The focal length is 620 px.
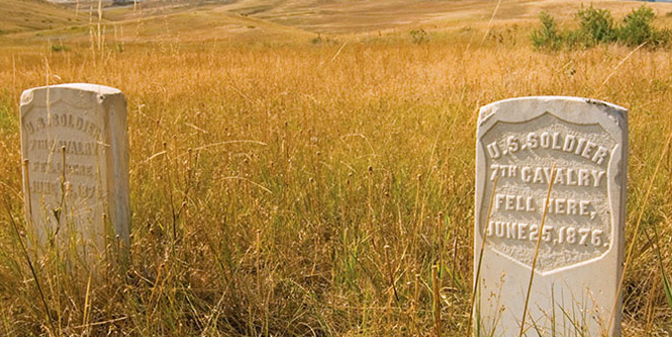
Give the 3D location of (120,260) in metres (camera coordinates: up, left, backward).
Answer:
(-0.43, 1.01, -2.94)

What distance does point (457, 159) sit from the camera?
13.0 ft

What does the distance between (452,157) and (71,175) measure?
227cm

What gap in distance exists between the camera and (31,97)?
9.99ft

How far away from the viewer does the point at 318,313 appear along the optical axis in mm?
2663

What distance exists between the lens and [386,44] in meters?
15.5

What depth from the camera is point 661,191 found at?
3.45 metres

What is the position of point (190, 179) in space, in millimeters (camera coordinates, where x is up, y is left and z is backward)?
(-54, 710, -3042)

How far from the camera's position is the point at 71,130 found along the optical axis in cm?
299

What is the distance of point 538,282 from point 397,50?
1095 cm

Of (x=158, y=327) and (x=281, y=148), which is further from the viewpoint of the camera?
(x=281, y=148)

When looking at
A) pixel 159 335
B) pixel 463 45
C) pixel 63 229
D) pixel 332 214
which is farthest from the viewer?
pixel 463 45

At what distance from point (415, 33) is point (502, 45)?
22.1 feet

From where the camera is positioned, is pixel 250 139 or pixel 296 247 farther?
pixel 250 139

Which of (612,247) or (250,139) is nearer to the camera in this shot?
(612,247)

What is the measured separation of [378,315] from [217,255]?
815mm

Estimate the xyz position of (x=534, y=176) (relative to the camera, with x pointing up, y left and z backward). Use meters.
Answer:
(-0.03, -0.66, -2.05)

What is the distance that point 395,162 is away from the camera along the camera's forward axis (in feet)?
13.2

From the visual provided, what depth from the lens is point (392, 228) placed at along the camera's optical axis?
3088 millimetres

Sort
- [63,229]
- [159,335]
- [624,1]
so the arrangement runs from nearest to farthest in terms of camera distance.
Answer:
[159,335], [63,229], [624,1]

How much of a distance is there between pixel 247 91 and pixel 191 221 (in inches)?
156

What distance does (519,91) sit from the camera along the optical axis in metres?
5.92

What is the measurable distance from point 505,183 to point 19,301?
2040 mm
